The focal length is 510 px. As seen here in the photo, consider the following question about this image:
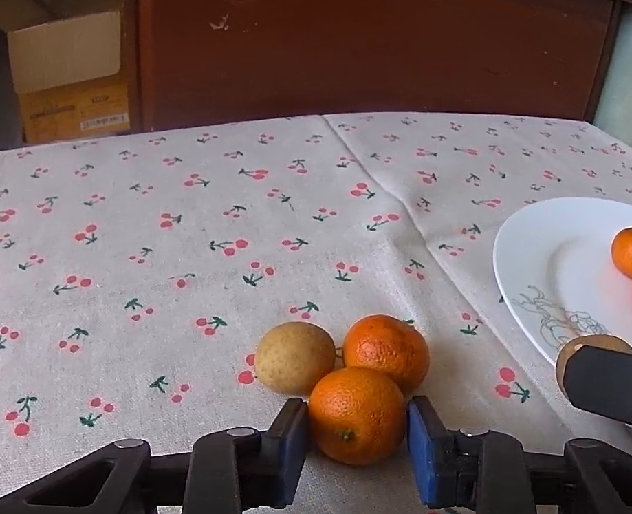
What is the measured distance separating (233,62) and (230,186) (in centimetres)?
13.4

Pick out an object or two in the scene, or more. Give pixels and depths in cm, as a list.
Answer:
- brown wooden cabinet [362,31]: 37.6 cm
- orange tangerine [355,415]: 14.2 cm
- tan round fruit [293,357]: 16.5 cm
- cardboard box [65,58]: 44.1 cm

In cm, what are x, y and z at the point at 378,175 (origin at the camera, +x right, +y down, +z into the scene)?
(3.8, -5.0, 31.2)

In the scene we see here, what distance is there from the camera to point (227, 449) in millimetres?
93

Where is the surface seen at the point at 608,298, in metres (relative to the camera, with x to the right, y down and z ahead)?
(0.145, 0.019, 0.226)

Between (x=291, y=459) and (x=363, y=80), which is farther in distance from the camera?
(x=363, y=80)

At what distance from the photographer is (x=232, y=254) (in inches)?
9.51

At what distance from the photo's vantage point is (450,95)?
0.423 m

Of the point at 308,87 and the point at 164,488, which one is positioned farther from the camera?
the point at 308,87

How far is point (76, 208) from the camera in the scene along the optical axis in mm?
268

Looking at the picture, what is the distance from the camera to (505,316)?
8.50 inches

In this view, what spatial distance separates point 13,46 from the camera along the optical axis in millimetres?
420

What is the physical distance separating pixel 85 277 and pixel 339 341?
12.0 cm

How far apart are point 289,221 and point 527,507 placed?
21.4cm

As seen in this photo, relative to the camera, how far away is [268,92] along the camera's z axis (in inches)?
15.37

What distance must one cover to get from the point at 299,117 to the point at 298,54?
53mm

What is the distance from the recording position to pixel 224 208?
274 mm

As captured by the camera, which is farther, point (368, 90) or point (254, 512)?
point (368, 90)
